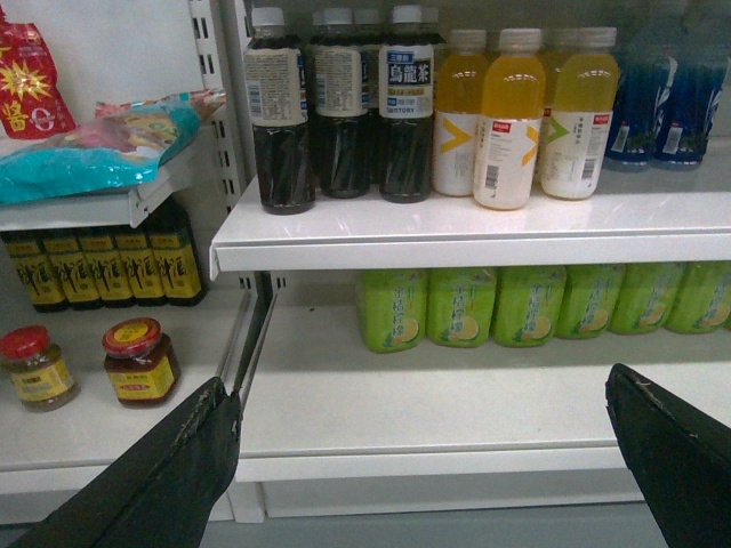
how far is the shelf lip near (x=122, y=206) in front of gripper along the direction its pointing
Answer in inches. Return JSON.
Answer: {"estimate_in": 13.6}
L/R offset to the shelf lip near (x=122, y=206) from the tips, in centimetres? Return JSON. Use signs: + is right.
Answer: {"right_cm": -24.8}
